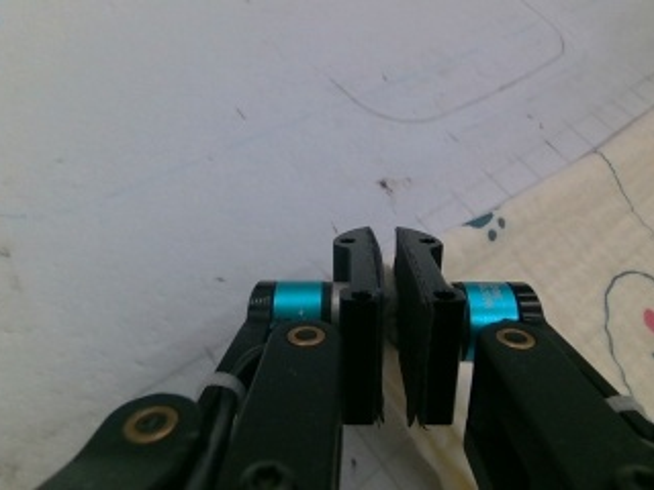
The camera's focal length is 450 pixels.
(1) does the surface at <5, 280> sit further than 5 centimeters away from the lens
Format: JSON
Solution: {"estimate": true}
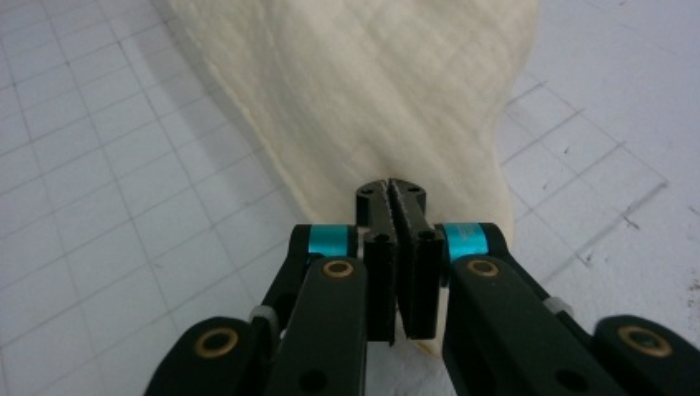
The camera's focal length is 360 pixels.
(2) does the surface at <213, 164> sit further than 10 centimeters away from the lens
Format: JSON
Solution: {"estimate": true}
